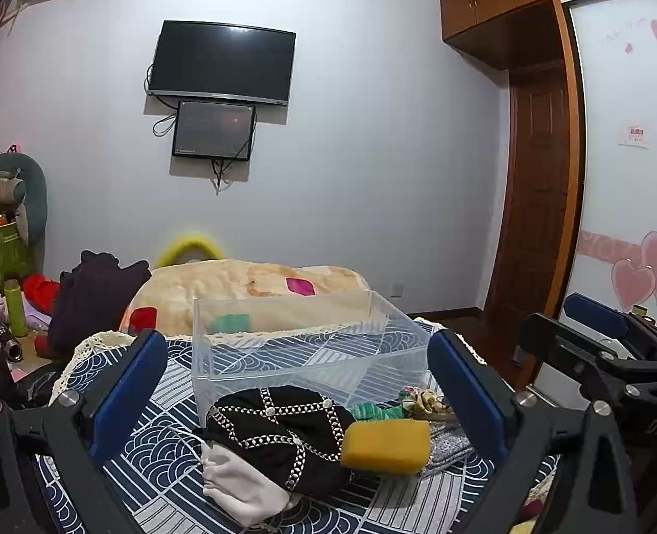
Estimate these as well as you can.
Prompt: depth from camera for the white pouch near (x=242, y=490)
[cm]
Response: 17.5 cm

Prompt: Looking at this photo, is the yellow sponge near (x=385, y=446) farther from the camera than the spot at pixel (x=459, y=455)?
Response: nope

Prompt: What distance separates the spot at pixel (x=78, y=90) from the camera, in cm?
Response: 106.1 cm

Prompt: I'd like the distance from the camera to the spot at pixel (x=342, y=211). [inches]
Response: 70.4 in

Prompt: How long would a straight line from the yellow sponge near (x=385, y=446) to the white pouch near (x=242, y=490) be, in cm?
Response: 10.5 cm

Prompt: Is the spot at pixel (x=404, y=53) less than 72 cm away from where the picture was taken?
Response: nope

